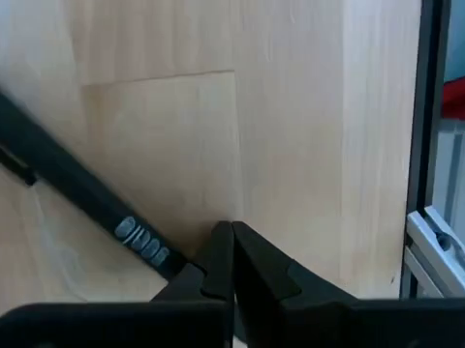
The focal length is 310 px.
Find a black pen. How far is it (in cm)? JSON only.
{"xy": [31, 165], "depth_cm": 7.5}
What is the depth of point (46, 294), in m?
0.09
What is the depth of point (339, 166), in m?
0.12
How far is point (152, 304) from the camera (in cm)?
3.6
